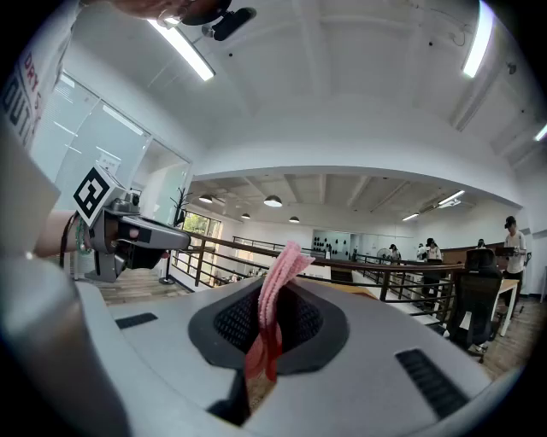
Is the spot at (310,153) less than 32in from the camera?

Nope.

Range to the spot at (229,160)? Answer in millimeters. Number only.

2112

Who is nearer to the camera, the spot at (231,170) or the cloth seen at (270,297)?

cloth seen at (270,297)

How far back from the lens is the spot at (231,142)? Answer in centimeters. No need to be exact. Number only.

226

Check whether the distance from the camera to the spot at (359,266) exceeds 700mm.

Yep.

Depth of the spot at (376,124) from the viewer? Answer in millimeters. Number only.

1409

